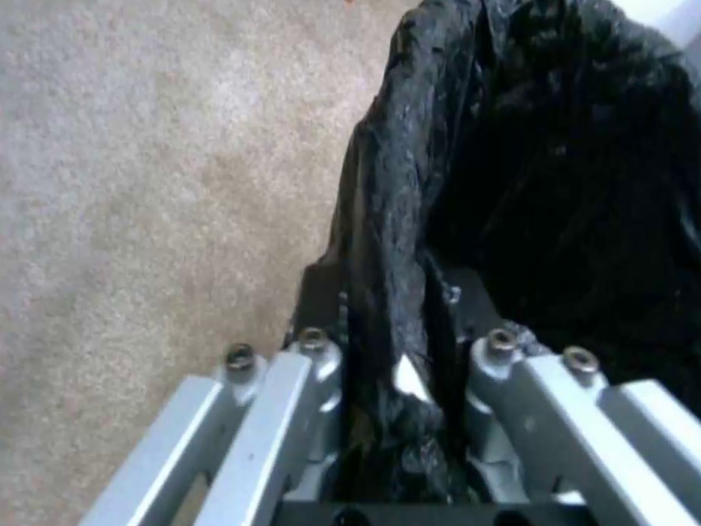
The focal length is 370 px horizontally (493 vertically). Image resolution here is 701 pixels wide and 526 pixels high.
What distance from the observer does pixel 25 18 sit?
357 mm

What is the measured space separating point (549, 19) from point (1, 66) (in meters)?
0.432

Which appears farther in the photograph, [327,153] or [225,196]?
[327,153]

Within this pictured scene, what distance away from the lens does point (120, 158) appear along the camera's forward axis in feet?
1.136

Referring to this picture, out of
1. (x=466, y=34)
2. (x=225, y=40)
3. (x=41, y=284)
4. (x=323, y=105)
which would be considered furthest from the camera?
(x=323, y=105)

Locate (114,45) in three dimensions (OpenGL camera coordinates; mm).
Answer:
(-255, 177, -398)

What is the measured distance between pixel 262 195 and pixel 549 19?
0.317 m

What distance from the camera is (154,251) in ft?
1.068

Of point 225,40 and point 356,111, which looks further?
point 356,111

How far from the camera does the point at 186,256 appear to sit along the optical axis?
33.8 cm

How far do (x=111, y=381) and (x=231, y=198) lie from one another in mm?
175

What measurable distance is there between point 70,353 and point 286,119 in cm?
31.7

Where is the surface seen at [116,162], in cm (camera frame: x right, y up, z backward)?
(-21.7, 7.0, -34.2)

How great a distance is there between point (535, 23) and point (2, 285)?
0.355 meters

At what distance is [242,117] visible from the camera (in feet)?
1.470

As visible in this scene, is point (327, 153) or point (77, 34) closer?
point (77, 34)

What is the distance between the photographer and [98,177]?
0.328 meters

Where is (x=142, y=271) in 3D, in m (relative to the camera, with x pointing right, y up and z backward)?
(-0.176, -0.005, -0.313)

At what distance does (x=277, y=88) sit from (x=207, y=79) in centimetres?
9.6

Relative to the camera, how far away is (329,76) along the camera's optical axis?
0.582 metres

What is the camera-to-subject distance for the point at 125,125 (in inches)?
14.29

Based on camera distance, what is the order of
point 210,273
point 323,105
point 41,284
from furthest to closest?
point 323,105, point 210,273, point 41,284

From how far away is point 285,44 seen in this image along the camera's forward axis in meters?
0.559
